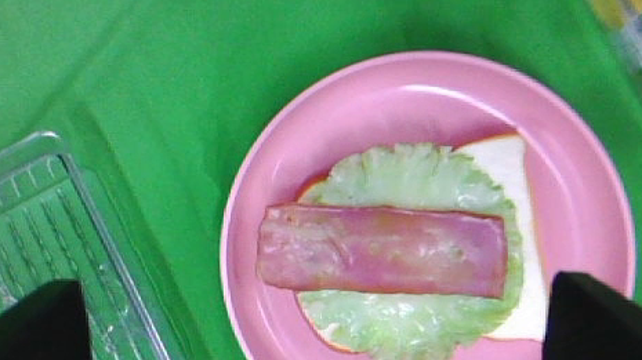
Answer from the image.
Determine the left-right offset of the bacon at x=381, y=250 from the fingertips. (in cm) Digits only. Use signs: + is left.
-3.7
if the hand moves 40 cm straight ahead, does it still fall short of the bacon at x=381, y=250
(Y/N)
N
